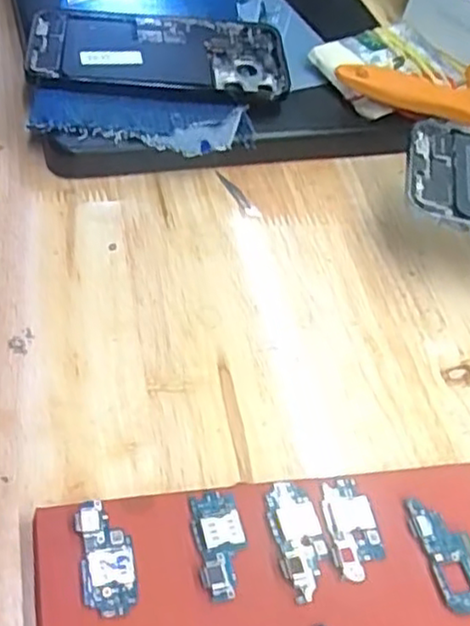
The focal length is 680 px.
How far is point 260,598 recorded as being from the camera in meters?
0.26

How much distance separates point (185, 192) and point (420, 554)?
216 millimetres

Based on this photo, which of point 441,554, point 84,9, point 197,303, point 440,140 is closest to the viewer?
point 441,554

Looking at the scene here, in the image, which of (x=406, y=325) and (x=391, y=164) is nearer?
(x=406, y=325)

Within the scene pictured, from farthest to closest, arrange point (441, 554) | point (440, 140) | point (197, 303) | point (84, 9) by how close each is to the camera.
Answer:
point (84, 9), point (440, 140), point (197, 303), point (441, 554)

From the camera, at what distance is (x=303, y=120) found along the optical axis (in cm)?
40.6

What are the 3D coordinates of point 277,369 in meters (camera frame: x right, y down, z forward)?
(0.019, 0.026, 0.333)

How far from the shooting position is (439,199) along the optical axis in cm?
35.4

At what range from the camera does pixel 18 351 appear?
0.999 ft

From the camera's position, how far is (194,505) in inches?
10.82

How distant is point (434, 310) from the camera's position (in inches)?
14.69

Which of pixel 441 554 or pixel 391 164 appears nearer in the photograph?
pixel 441 554

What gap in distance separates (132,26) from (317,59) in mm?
118

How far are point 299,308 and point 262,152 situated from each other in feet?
0.35

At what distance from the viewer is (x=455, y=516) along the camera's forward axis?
30.0 cm

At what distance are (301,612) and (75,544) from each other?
87mm

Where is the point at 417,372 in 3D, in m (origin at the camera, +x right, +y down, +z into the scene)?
(0.086, 0.028, 0.348)

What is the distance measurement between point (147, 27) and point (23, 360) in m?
0.23

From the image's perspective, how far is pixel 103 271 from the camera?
34.2 centimetres

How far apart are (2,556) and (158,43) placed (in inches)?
11.98

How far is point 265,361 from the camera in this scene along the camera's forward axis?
1.095 feet

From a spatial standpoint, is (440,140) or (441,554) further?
(440,140)

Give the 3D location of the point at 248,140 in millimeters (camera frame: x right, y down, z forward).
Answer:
(6, -100, 390)
